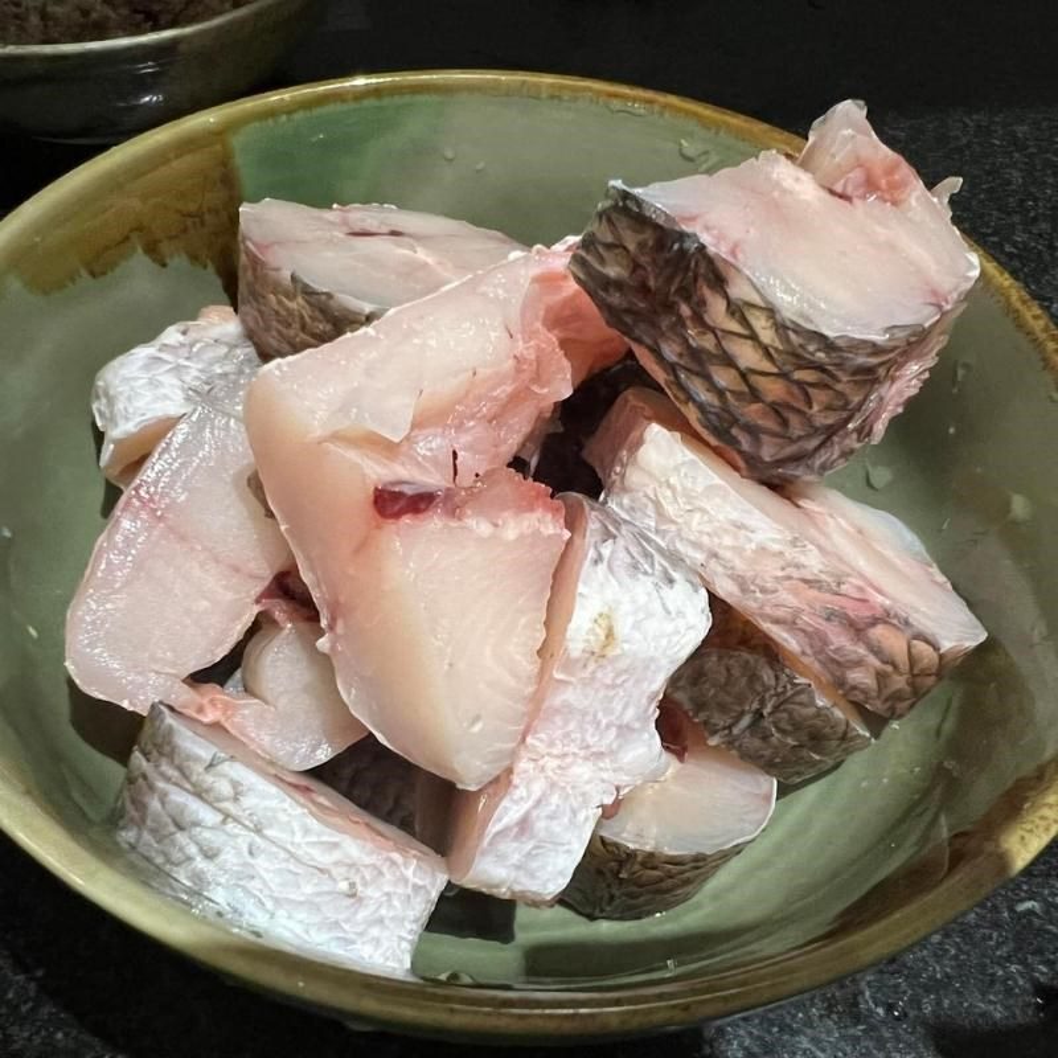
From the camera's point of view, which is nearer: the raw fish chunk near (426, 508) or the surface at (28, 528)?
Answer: the raw fish chunk near (426, 508)
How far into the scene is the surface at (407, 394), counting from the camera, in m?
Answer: 0.317 m
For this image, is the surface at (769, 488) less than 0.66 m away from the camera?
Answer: yes
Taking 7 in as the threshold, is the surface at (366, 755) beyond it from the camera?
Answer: yes
